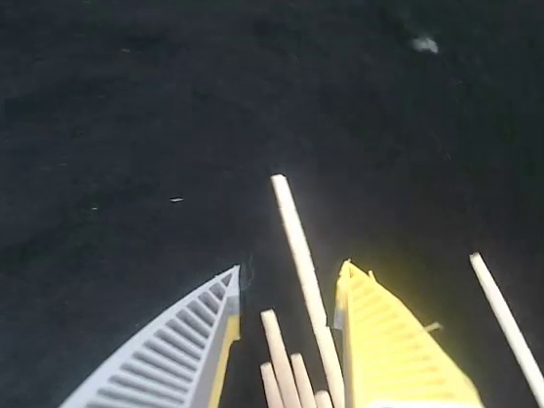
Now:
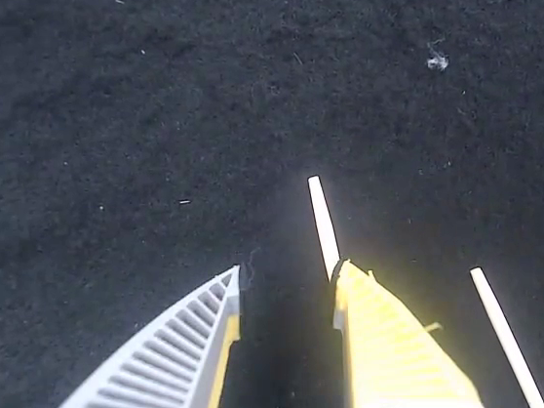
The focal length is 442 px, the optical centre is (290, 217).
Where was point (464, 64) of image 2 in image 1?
[460, 54]
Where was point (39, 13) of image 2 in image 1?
[31, 16]
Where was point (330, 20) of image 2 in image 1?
[322, 13]
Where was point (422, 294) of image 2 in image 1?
[422, 286]
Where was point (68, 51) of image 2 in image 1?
[61, 53]
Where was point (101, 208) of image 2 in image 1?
[94, 208]
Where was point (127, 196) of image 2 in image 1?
[123, 196]
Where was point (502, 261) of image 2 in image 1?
[503, 251]
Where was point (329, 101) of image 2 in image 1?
[323, 94]
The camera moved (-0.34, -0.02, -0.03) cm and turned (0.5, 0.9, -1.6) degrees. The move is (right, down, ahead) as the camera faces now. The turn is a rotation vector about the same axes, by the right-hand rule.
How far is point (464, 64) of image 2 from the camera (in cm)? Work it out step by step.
In image 1: (460, 54)
Lens distortion: small
With the camera's turn undone = (460, 54) rotated by (-0.5, -0.9, 1.6) degrees = (456, 64)
Shift in x = 456 - 464 = -8 px, too small to triangulate
Depth by eye ≈ 18.5 cm
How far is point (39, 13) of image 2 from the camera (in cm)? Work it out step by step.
In image 1: (31, 16)
Lens distortion: small
With the camera's turn undone = (31, 16) rotated by (-0.5, -0.9, 1.6) degrees = (28, 12)
Shift in x = 28 - 39 = -11 px
Pixels from centre = 28 - 290 = -262 px
Depth = (focal length * move right - pixels from centre * move ahead) / shift = (442 * (-0.34) - (-262) * (-0.03)) / (-11) = (-150.28 - 7.86) / (-11) = -158.14 / (-11) = 14.4 cm
